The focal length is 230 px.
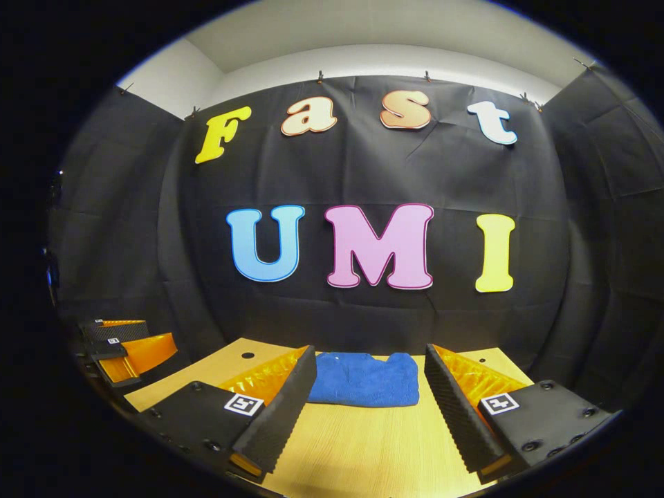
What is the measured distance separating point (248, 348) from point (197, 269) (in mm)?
458

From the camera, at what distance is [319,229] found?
76.4 cm

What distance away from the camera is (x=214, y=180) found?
84.5 centimetres

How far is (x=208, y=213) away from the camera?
86.3 centimetres

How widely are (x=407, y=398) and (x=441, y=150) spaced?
93.0 cm

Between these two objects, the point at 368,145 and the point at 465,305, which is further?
the point at 368,145

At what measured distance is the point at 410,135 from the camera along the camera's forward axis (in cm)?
69.6

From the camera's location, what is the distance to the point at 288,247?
2.598 feet

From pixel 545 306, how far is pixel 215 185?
1505mm

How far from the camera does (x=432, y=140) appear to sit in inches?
26.65

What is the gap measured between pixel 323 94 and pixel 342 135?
0.996 feet

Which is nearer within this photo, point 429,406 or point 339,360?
point 429,406

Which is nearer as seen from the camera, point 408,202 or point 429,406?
point 429,406

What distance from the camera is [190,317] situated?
0.824 meters

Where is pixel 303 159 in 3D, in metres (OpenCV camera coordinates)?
(-0.117, -0.382, 0.777)

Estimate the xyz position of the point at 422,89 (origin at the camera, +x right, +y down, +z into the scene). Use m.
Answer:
(0.354, -0.820, 0.682)

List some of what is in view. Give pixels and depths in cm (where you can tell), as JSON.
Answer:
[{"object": "table", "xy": [367, 449]}, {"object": "garment", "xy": [365, 379], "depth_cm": 58.0}]

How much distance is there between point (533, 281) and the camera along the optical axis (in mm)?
564
